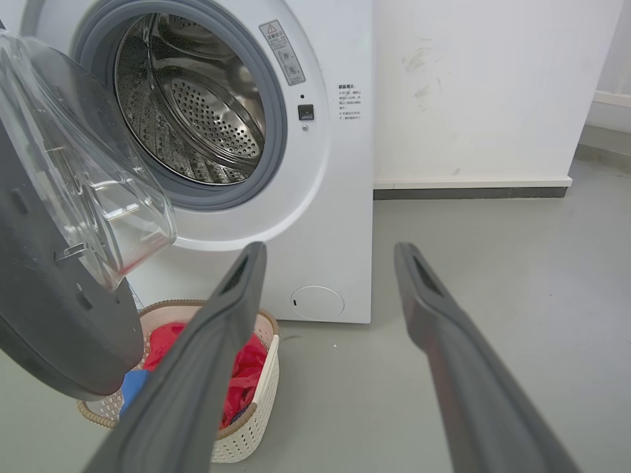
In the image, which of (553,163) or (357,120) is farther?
(553,163)

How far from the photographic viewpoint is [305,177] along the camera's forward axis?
0.529 metres

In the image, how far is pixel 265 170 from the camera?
53.2 cm

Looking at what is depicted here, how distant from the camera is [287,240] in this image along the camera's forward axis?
1.938ft

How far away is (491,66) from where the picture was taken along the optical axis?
0.888 meters

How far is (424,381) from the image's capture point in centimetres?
61.9

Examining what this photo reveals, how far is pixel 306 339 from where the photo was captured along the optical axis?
0.721 m

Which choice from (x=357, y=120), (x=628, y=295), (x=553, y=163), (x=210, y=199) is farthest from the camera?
(x=553, y=163)

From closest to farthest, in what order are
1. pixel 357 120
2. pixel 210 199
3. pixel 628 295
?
pixel 357 120 → pixel 210 199 → pixel 628 295

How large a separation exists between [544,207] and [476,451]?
1.242 m

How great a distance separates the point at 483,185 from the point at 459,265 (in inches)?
14.80

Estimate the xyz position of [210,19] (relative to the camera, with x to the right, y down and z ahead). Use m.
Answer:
(-0.137, -0.281, 0.411)

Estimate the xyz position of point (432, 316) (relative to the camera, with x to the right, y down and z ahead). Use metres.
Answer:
(0.031, 0.021, 0.085)

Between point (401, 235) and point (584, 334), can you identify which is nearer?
point (584, 334)

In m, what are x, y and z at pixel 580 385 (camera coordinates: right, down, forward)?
(0.492, 0.277, 0.574)

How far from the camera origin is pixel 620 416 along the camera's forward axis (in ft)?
1.708

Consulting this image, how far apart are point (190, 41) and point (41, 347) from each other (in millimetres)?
778

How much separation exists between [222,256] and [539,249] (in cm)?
85.3

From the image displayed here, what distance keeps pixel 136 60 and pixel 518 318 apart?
104.3 cm

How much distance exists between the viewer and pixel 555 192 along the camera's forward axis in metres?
1.082

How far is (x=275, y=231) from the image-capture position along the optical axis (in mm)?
588

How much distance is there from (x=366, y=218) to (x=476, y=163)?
2.342 feet
